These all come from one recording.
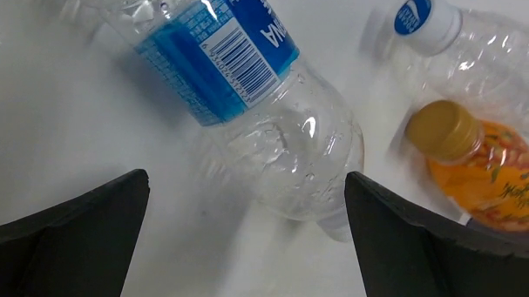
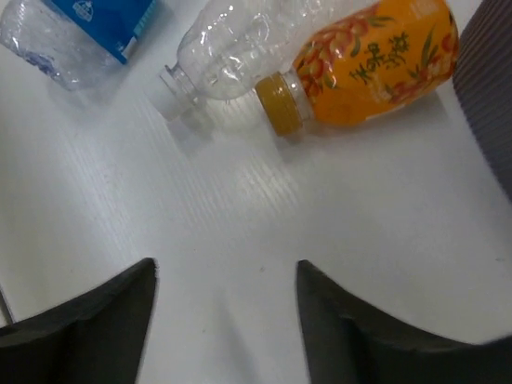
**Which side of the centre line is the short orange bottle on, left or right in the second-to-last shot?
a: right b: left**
a: right

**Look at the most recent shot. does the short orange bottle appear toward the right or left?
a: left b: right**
b: right

